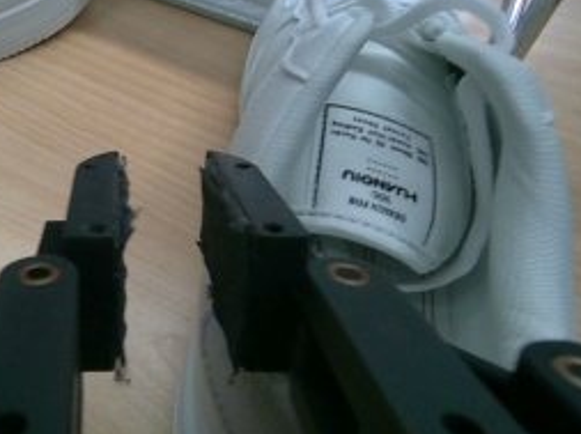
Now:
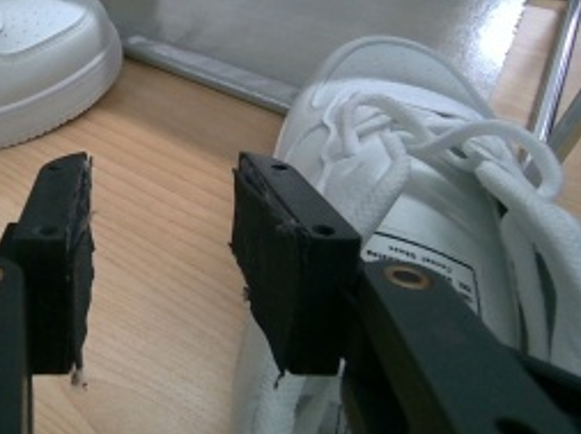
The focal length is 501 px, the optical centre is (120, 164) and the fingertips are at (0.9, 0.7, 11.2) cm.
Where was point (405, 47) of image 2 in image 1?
out of view
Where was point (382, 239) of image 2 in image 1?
[344, 112]
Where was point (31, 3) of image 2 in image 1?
out of view
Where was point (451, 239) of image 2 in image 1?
[411, 113]
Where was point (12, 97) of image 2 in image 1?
out of view
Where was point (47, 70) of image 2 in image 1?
out of view
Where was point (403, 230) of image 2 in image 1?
[364, 103]
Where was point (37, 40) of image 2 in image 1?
out of view
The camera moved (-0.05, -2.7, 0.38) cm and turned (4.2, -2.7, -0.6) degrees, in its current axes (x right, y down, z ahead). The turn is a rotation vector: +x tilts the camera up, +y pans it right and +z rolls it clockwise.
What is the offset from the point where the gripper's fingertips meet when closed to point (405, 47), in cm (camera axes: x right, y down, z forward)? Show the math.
Same point in image 1: out of view, so can't triangulate
Depth ≈ 24.4 cm
Right of the camera ≈ 14.0 cm
Down from the camera ≈ -5.8 cm
From the fingertips = (right, down, depth) - fingertips = (14.0, -5.8, 24.4) - (0.9, 0.7, 11.2) = (13.1, -6.5, 13.2) cm
Between the fingers? no
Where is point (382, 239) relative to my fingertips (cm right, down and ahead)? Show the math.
Same point in image 1: (344, 112)
Lens distortion: small
Corrected for the turn = (344, 112) rotated by (-4.2, 2.7, 0.6) degrees = (372, 151)
Parallax in y = 151 - 239 = -88 px
Pixels from centre = 151 - 164 = -13 px
Depth = (focal length × move down - pixels from centre × move ahead) / parallax = (501 × (-2.7) - (-13) × 0.38) / (-88) = (-1352.7 - (-4.94)) / (-88) = -1347.76 / (-88) = 15.3 cm
Right of the camera = (x - centre x) × depth / focal length = (382 - 120) × 15.3 / 501 = 8.0 cm
Down from the camera = (y - centre y) × depth / focal length = (239 - 164) × 15.3 / 501 = 2.3 cm
From the fingertips = (right, down, depth) - fingertips = (8.0, 2.3, 15.3) - (0.9, 0.7, 11.2) = (7.1, 1.6, 4.1) cm
Between the fingers? no
